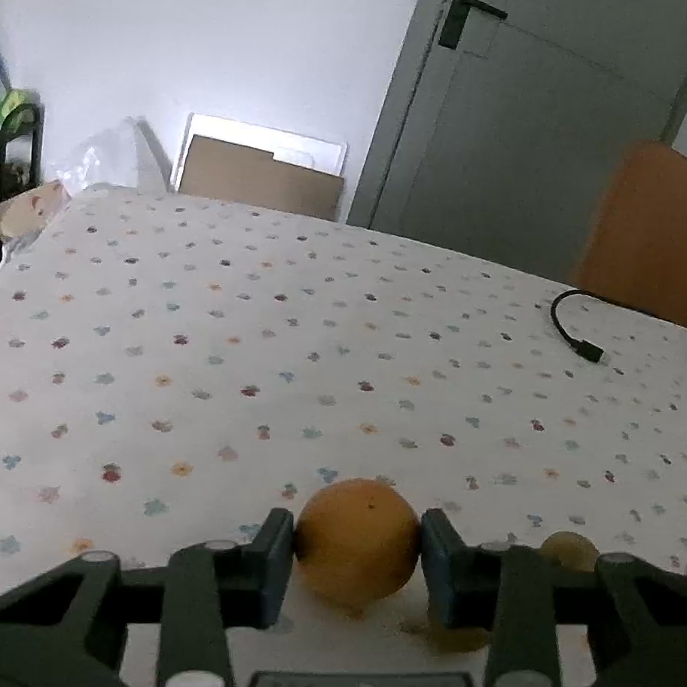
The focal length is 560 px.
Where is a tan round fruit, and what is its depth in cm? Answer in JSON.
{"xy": [355, 533], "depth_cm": 14.2}
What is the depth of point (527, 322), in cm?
37.2
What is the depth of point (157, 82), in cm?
131.8
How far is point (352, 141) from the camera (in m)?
1.473
